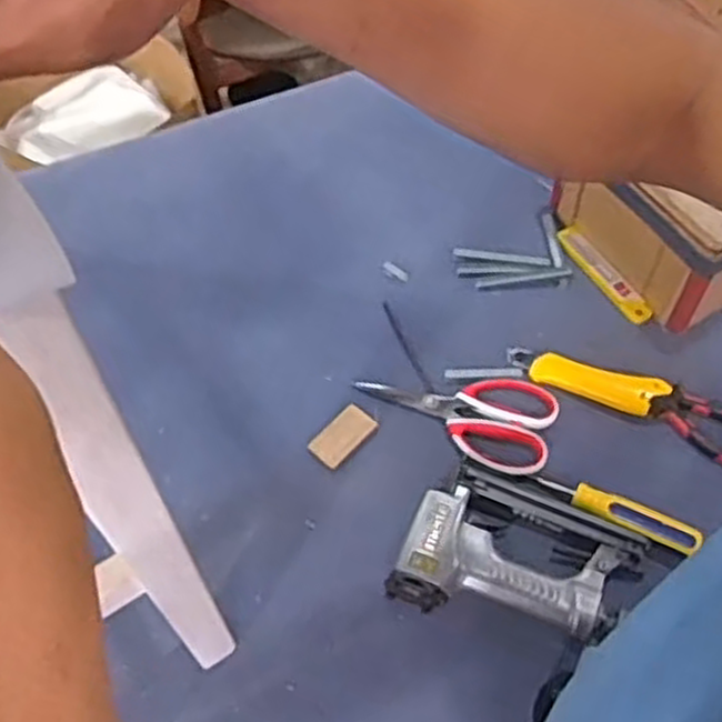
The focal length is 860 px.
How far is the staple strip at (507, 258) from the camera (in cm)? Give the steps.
Edge pixels: (452, 253), (551, 264)
True size across the line of sight ~ 10.5 cm
Size in pixels = sqrt((551 - 452)**2 + (264 - 253)**2) = 100 px
Depth = focal length * true size / size in pixels = 860 * 10.5 / 100 = 90.3 cm
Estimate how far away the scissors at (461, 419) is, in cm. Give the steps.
Edge pixels: (353, 383), (549, 427)
True size across the line of sight ~ 19.1 cm
Size in pixels = sqrt((549 - 353)**2 + (427 - 383)**2) = 201 px
Depth = focal length * true size / size in pixels = 860 * 19.1 / 201 = 81.7 cm
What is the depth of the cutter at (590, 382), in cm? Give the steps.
Edge pixels: (506, 356), (671, 396)
True size across the line of sight ~ 16.3 cm
Size in pixels = sqrt((671 - 506)**2 + (396 - 356)**2) = 170 px
Depth = focal length * true size / size in pixels = 860 * 16.3 / 170 = 82.5 cm
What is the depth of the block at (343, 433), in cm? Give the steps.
Edge pixels: (318, 460), (366, 412)
True size across the line of sight ~ 6.3 cm
Size in pixels = sqrt((366 - 318)**2 + (460 - 412)**2) = 68 px
Depth = focal length * true size / size in pixels = 860 * 6.3 / 68 = 79.7 cm
